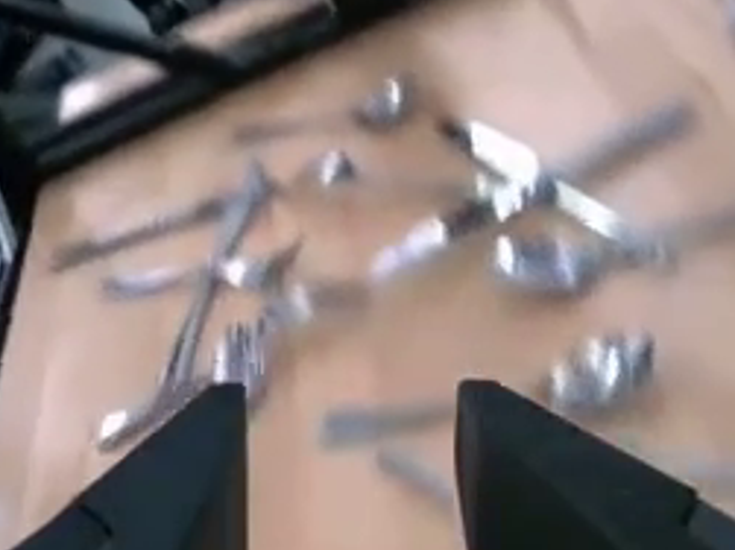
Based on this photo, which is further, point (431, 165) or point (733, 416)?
point (431, 165)

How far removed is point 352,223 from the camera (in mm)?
643

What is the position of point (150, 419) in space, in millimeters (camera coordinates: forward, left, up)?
(579, 135, -90)

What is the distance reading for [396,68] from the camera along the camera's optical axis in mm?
772

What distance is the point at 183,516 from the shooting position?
71mm

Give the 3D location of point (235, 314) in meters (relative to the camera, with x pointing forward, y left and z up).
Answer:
(0.622, 0.088, -0.026)

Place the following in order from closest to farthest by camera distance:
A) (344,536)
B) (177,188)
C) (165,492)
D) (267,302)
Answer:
(165,492) < (344,536) < (267,302) < (177,188)

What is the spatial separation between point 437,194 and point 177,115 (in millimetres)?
348

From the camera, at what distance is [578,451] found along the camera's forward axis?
0.089 m

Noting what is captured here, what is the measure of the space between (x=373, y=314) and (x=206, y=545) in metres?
0.498

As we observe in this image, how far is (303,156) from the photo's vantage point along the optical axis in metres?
0.733

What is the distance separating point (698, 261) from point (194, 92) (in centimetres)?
52.1

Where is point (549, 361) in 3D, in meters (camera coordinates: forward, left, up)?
(0.495, -0.090, -0.044)

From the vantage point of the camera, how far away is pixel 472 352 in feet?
1.707

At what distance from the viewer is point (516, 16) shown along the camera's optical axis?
0.758 m

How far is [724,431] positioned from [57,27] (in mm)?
660

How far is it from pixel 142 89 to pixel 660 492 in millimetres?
907

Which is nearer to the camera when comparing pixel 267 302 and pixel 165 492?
pixel 165 492

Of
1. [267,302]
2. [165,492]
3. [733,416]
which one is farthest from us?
[267,302]

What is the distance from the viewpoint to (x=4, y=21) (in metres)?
0.835

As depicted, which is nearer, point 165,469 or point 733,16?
point 165,469

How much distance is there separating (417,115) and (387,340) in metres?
0.222

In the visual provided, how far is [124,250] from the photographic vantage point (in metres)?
0.741
